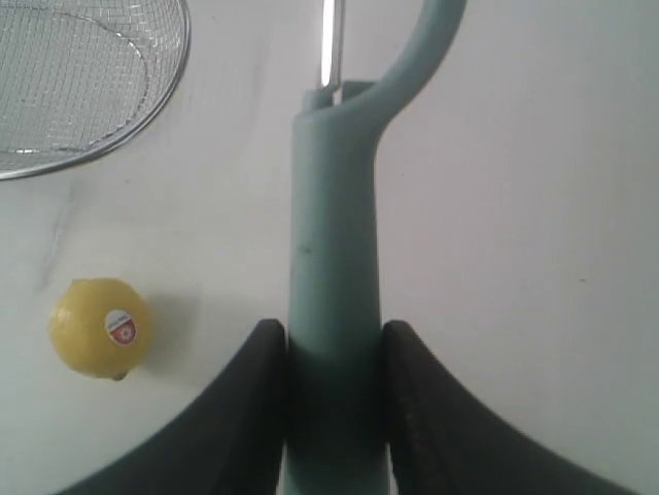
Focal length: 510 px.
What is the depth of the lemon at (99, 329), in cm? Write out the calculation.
Actual size ≈ 6.1 cm
Edge pixels: (93, 377), (107, 278)
Size in pixels = √((107 − 93)² + (377 − 278)²) = 100 px
Distance = focal length × actual size / size in pixels = 510 × 6.1 / 100 = 31.1 cm
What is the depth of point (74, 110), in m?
0.399
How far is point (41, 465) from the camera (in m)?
0.334
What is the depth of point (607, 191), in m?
0.386
